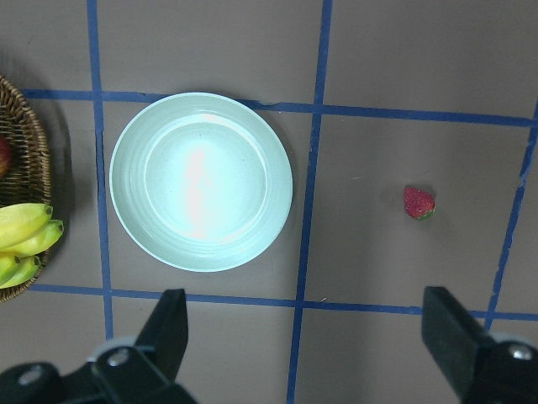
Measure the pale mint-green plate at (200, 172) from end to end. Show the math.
Real size ≈ 19.4 cm
Opposite edges: (109, 182), (292, 182)
Apparent size = 292 − 109 = 183 px
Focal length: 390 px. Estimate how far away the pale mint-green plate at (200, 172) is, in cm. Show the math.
Distance = focal length × real size ÷ apparent size = 390 × 19.4 ÷ 183 = 41.3 cm
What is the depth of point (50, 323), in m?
0.494
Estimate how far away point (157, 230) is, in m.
0.445
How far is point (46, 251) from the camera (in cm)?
43.1
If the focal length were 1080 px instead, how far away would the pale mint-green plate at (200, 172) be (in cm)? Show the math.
Distance = focal length × real size ÷ apparent size = 1080 × 19.4 ÷ 183 = 114.5 cm
